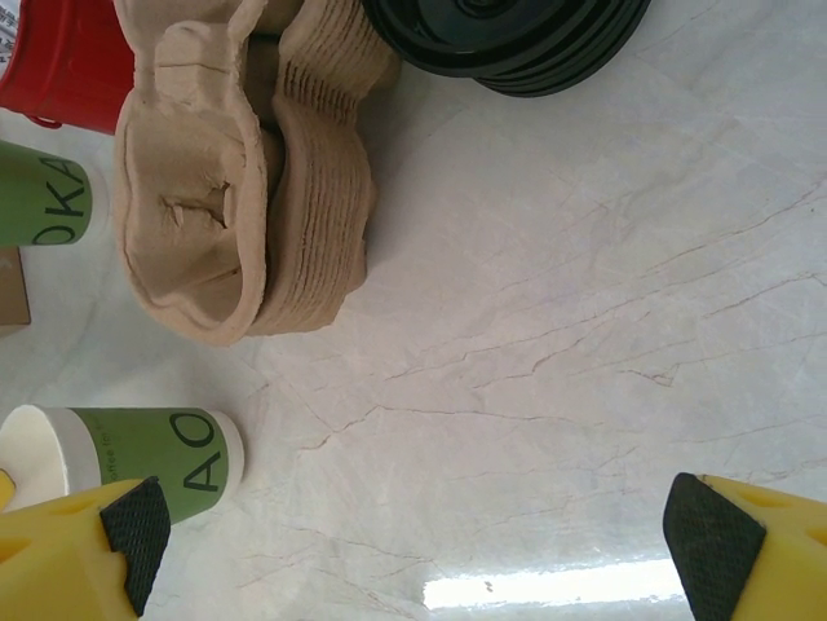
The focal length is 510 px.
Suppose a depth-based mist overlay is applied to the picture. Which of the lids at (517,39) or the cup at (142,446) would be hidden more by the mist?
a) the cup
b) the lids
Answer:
a)
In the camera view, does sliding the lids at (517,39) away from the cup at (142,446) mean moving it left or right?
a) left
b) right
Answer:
b)
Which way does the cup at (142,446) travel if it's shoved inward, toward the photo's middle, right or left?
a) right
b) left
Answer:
a)
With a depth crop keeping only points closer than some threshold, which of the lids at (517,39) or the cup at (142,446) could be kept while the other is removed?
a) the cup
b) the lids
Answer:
b)
